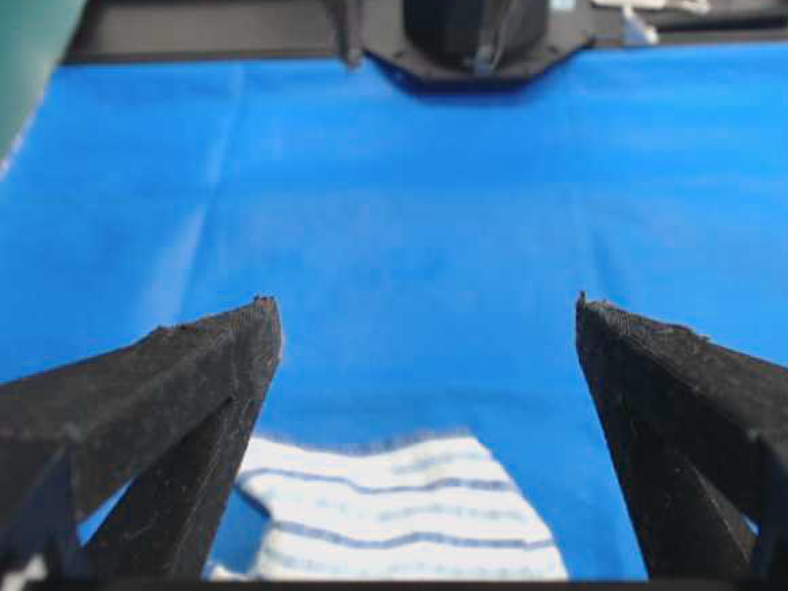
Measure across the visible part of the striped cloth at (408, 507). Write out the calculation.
Real span ~ 14.0 cm
Endpoints: (262, 507), (530, 507)
Apparent span = 530 - 262 = 268 px
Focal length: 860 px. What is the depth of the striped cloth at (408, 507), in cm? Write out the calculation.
Depth = focal length * real span / apparent span = 860 * 14.0 / 268 = 44.9 cm
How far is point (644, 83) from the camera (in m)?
0.728
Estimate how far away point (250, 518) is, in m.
0.463
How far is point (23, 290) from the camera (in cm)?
60.1
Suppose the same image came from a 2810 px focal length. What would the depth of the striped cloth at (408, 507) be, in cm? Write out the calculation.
Depth = focal length * real span / apparent span = 2810 * 14.0 / 268 = 146.8 cm
